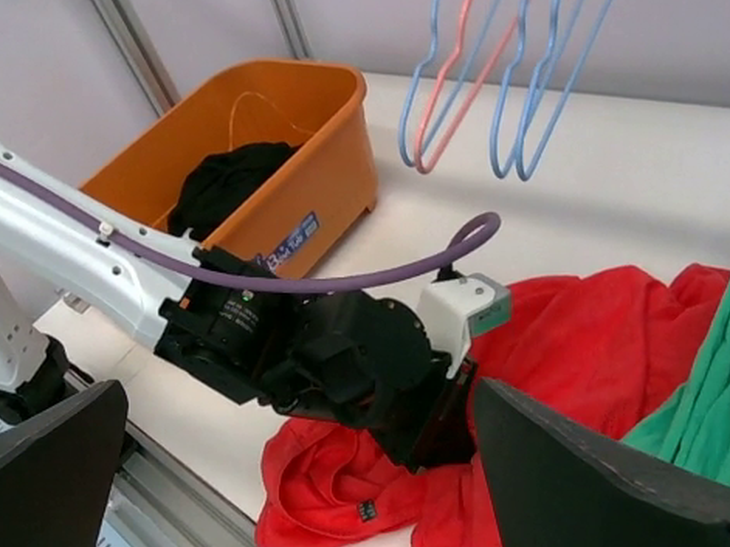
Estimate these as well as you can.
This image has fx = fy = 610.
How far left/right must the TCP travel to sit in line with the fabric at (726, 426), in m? 0.28 metres to the right
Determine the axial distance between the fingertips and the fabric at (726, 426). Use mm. around 113 millimetres
